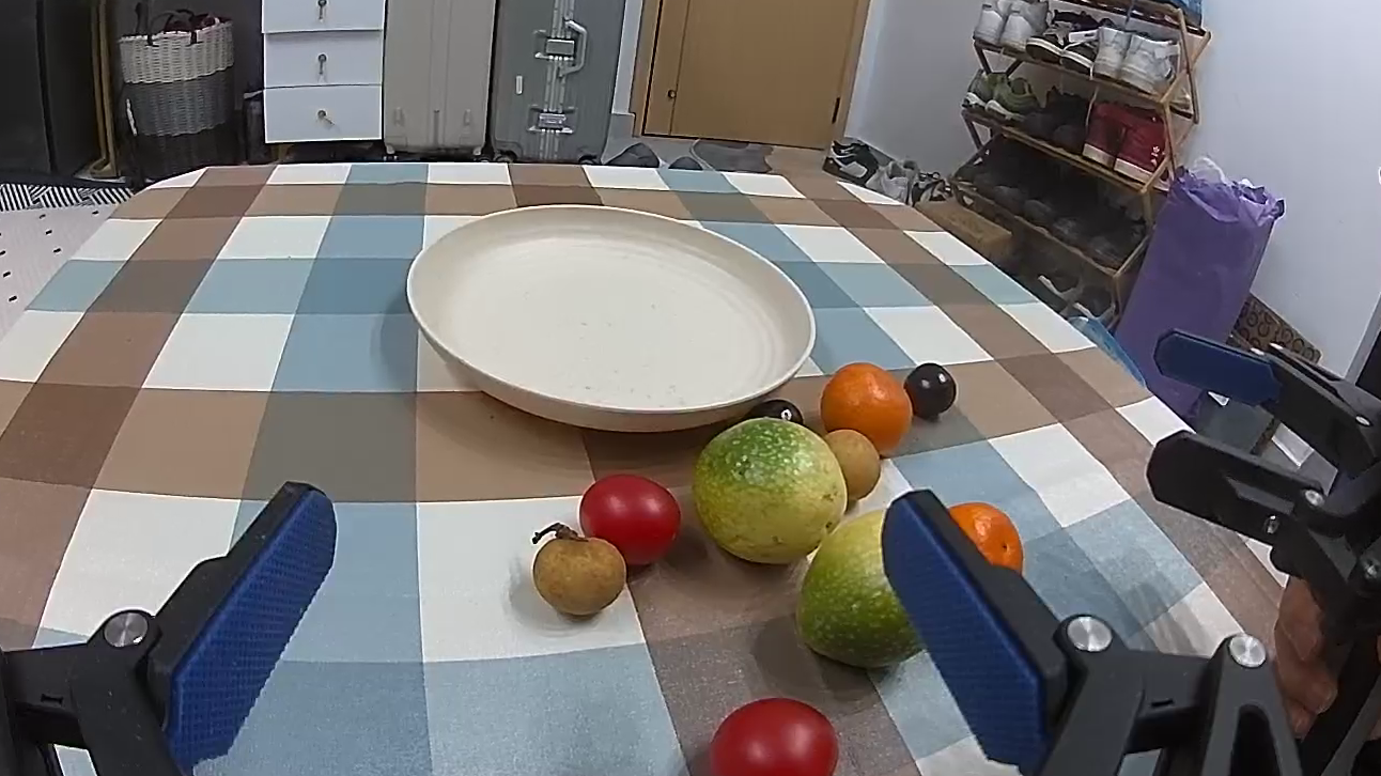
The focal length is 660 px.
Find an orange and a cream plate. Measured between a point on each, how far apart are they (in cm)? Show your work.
Orange: pixel (866, 398), depth ≈ 28.1 cm
Cream plate: pixel (586, 316), depth ≈ 37.1 cm
Gap in the image plane ≈ 13.4 cm
Depth gap = 37.1 - 28.1 = 9.0 cm
Distance = sqrt(gap in the image plane^2 + depth gap^2) = sqrt(13.4^2 + 9.0^2) = 16.1 cm
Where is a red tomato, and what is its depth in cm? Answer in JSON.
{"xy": [776, 750], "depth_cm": 13.9}
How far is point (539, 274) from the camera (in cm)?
40.4
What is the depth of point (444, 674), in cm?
17.7
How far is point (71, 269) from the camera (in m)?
0.343
